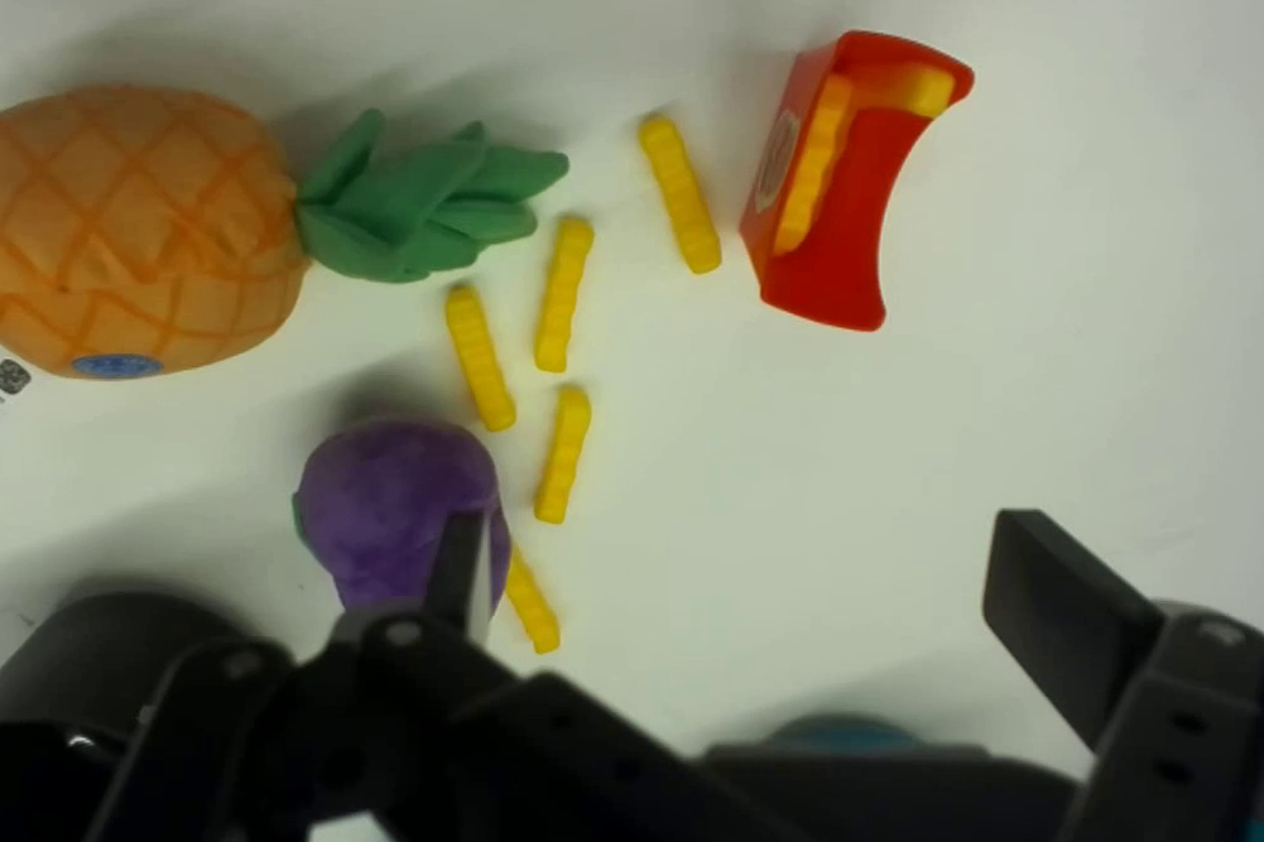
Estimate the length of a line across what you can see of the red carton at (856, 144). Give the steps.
True span: about 7.5 cm
Endpoints: (793, 313), (896, 38)
Span in pixels = sqrt((896 - 793)^2 + (313 - 38)^2) = 294 px
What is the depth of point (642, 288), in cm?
32.7
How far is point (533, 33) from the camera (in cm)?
29.2
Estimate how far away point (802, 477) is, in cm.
36.2
